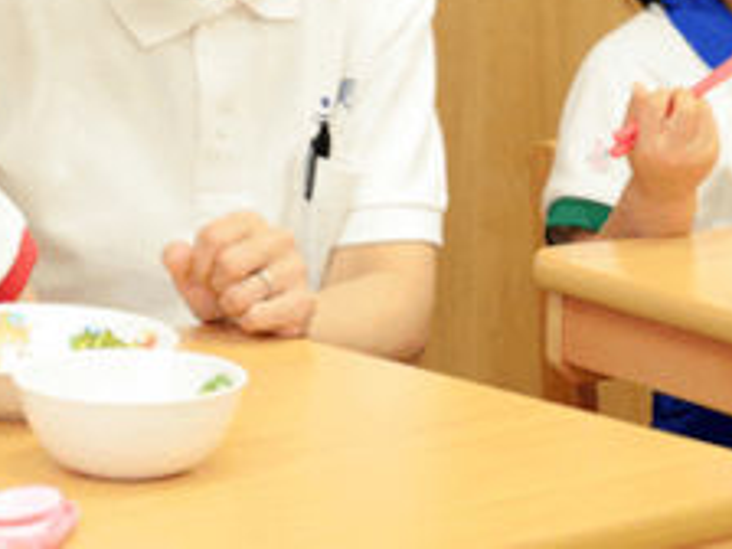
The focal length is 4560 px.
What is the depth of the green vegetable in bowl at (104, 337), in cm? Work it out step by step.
Edges: (72, 343), (127, 340)
Physical size: about 3.1 cm
Size in the image = sqrt((127 - 72)^2 + (343 - 340)^2) = 55 px
Distance = focal length * physical size / size in the image = 4560 * 3.1 / 55 = 257.0 cm
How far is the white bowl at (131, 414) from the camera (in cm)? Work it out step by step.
Edges: (12, 379), (249, 379)
Physical size: about 12.2 cm
Size in the image = 249 - 12 = 237 px
Distance = focal length * physical size / size in the image = 4560 * 12.2 / 237 = 234.7 cm
